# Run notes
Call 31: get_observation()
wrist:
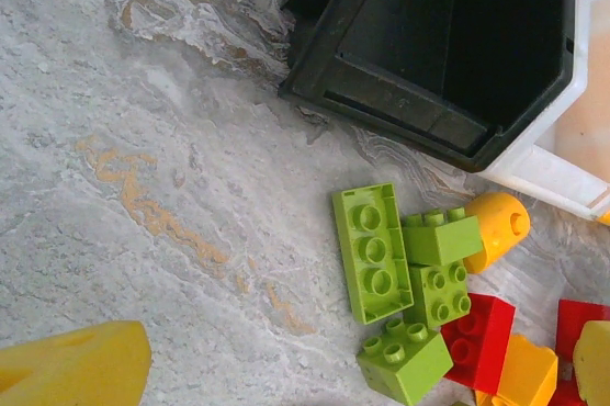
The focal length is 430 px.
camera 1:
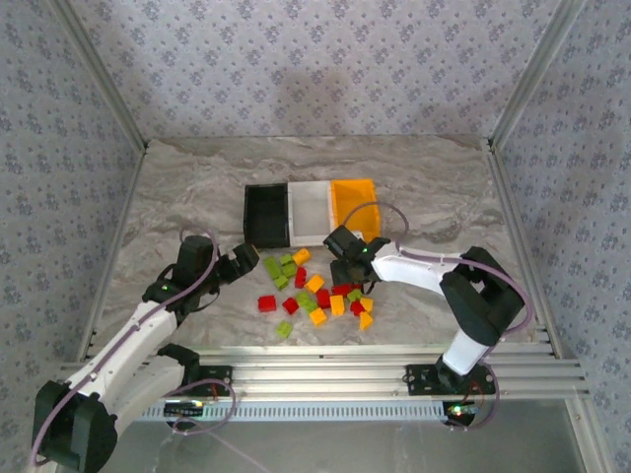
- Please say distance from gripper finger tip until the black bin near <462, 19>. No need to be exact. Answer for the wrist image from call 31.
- 23 cm
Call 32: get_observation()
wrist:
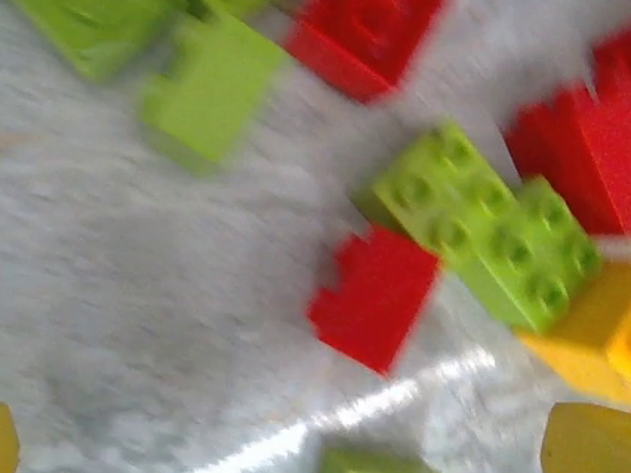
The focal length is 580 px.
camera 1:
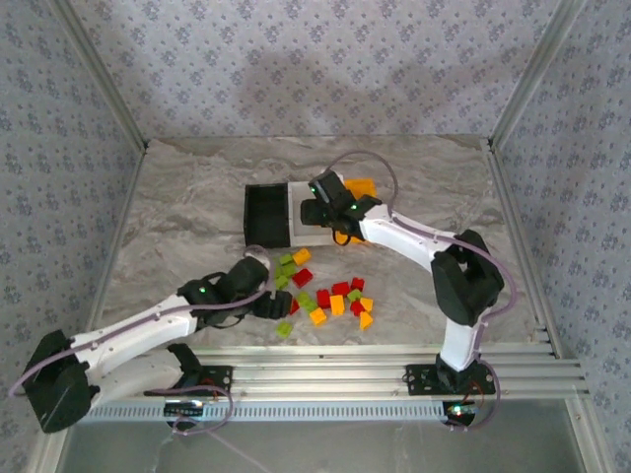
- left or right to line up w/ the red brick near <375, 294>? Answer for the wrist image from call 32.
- Right
